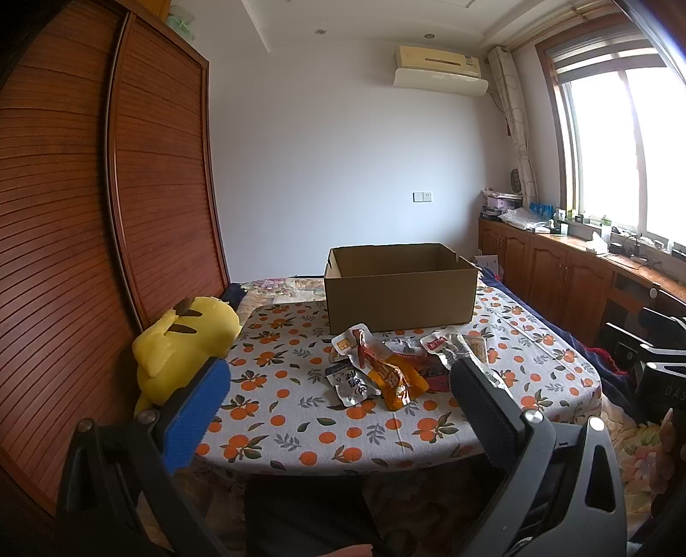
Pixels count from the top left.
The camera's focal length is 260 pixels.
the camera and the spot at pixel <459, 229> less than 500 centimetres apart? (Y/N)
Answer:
Y
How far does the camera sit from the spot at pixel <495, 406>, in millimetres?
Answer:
around 71 millimetres
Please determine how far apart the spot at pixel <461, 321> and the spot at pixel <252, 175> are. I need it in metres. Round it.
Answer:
around 2.11 metres
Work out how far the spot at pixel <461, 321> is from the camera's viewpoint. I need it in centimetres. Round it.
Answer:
around 51 centimetres
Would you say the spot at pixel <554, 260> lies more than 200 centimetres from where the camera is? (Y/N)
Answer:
N
